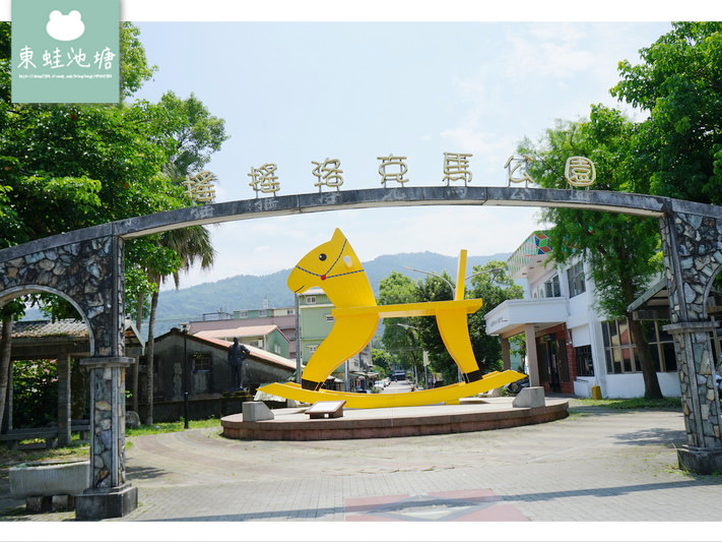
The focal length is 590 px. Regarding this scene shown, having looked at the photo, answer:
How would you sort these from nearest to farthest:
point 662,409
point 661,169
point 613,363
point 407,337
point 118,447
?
point 118,447 < point 661,169 < point 662,409 < point 613,363 < point 407,337

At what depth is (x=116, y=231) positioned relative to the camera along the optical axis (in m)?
7.86

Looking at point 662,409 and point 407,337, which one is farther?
point 407,337

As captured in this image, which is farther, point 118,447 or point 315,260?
point 315,260

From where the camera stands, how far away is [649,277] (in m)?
21.8

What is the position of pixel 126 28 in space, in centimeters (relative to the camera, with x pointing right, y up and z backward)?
(-551, 568, -1394)

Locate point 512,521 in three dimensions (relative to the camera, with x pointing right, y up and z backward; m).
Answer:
(1.56, -2.58, -6.09)

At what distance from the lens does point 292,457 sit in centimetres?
1226

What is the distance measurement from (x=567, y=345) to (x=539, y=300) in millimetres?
3196

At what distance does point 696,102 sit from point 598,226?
25.4ft

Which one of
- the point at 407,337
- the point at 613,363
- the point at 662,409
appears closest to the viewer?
the point at 662,409

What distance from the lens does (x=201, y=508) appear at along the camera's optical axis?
7496mm

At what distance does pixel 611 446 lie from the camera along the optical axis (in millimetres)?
11236

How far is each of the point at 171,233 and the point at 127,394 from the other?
20.9 feet

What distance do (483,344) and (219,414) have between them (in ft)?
66.4

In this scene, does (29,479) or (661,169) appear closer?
(29,479)

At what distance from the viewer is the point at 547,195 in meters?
8.09

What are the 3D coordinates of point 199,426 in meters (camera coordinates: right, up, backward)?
(-5.71, -5.50, -20.95)

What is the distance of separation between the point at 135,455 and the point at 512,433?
8.97 meters

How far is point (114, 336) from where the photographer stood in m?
7.59

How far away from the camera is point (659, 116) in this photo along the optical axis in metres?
11.6

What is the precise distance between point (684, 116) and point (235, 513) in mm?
10373

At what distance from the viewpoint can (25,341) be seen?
15514mm
